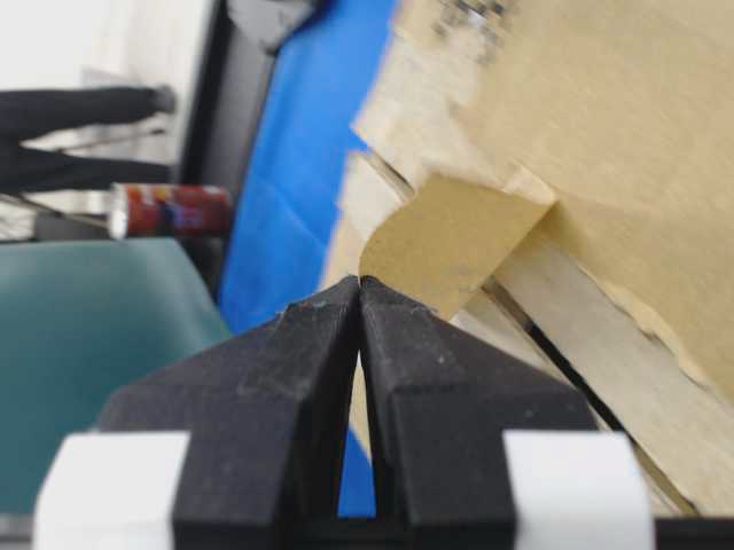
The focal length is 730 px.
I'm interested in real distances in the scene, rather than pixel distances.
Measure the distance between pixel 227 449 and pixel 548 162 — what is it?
0.14 metres

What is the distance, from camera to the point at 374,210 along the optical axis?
24.1cm

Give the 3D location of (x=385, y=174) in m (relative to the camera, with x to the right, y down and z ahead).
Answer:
(0.010, -0.031, 0.239)

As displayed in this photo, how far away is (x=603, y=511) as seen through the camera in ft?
0.20

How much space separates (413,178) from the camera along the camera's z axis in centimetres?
22.6

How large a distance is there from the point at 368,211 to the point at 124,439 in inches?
7.26

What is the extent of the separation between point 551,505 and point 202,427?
0.103 ft

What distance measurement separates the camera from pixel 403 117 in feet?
0.76

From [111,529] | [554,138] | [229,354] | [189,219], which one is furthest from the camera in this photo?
[189,219]

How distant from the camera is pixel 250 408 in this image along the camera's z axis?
0.227 feet

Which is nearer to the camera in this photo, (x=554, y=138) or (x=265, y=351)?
(x=265, y=351)

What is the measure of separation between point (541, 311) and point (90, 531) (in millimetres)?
139

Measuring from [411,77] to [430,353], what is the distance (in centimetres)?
15.9

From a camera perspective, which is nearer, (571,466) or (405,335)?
(571,466)

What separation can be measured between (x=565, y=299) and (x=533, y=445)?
0.11 m

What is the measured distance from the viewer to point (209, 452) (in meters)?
0.06

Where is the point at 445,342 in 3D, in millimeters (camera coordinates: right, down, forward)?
(12, 9, 93)

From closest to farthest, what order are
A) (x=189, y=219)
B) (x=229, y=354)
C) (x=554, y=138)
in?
(x=229, y=354), (x=554, y=138), (x=189, y=219)

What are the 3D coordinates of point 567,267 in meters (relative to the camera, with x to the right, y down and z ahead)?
(0.051, -0.001, 0.174)

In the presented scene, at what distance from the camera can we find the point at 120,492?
61 mm

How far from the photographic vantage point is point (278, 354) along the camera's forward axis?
8.6 cm

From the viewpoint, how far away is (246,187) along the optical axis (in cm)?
60.2

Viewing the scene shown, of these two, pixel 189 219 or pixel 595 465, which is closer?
pixel 595 465
